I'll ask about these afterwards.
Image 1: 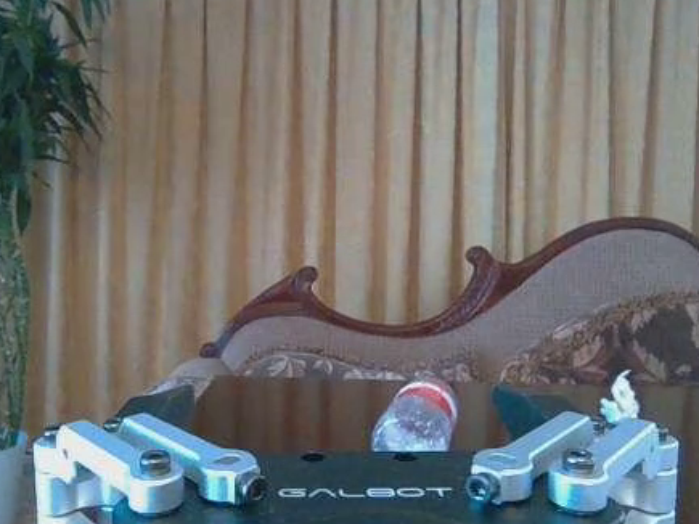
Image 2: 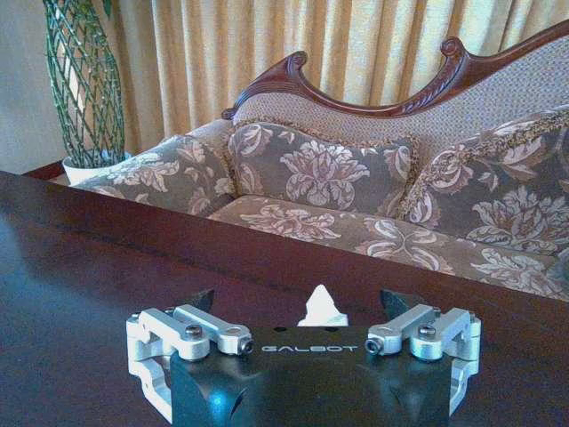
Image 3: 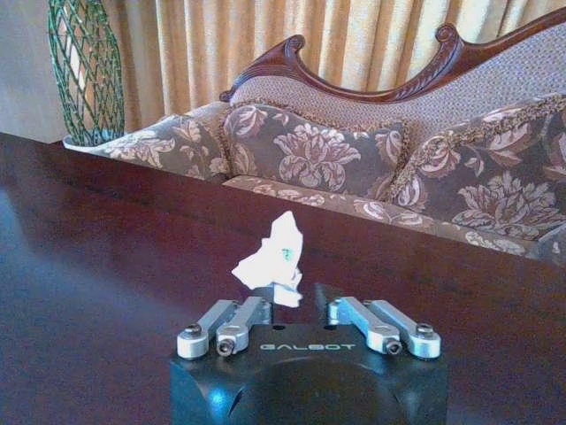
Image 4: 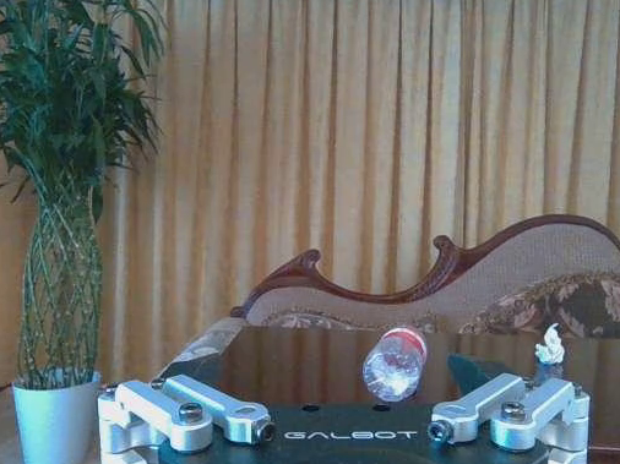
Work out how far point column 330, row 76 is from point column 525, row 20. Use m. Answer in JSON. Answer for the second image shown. {"result_m": 0.88}
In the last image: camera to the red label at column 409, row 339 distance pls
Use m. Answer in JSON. {"result_m": 0.60}
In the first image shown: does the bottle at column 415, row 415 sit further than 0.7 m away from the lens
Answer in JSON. {"result": false}
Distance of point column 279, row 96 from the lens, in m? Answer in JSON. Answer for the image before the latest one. {"result_m": 1.40}
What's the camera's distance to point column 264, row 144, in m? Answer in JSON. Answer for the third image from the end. {"result_m": 1.27}
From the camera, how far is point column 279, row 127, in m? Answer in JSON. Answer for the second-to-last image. {"result_m": 1.29}
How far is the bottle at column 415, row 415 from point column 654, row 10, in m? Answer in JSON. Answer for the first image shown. {"result_m": 2.66}
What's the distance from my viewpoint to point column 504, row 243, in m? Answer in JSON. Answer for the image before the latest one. {"result_m": 1.03}
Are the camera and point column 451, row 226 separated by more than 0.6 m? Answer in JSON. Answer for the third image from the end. {"result": true}
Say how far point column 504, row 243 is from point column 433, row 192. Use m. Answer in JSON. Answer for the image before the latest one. {"result_m": 0.25}
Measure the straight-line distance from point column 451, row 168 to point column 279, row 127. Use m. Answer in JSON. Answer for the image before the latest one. {"result_m": 0.60}
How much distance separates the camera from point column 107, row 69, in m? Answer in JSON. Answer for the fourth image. {"result_m": 1.97}
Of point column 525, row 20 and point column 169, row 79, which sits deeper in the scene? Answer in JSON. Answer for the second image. {"result": "point column 169, row 79"}
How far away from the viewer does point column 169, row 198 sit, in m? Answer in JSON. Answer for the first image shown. {"result_m": 2.54}
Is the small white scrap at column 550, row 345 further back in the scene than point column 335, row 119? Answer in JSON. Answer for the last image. {"result": false}
